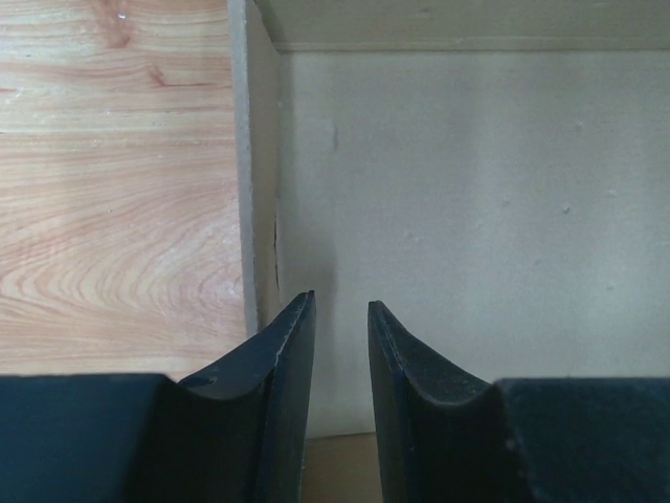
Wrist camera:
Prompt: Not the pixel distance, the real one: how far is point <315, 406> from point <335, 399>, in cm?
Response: 1.0 cm

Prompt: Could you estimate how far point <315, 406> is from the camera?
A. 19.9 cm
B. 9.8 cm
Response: A. 19.9 cm

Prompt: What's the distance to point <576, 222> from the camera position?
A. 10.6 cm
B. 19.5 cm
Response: B. 19.5 cm

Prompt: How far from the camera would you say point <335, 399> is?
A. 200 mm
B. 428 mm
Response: A. 200 mm

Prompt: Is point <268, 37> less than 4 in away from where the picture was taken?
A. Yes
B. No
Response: B. No

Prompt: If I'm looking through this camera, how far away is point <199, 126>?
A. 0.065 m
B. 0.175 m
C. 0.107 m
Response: B. 0.175 m

